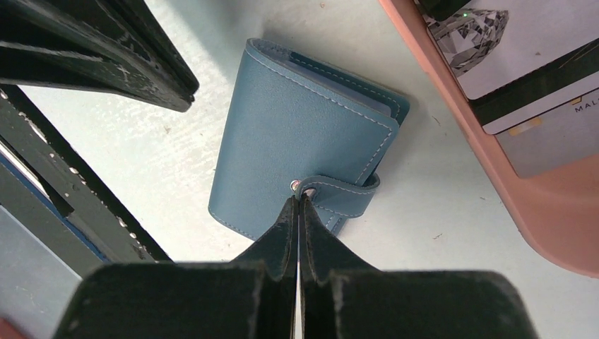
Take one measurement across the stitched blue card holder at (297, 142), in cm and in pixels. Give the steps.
Physical size ≈ 7.9 cm
Opposite edges: (225, 126), (377, 185)
Size in pixels = √((377 − 225)² + (185 − 126)²) = 163 px
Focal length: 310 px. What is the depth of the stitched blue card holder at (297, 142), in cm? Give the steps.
Distance from the camera = focal length × physical size / size in pixels = 310 × 7.9 / 163 = 15.0 cm
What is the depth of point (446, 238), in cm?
17.0
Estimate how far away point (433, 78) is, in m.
0.087
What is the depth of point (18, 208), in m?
0.270
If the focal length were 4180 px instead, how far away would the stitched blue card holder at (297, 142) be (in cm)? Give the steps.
Distance from the camera = focal length × physical size / size in pixels = 4180 × 7.9 / 163 = 202.6 cm
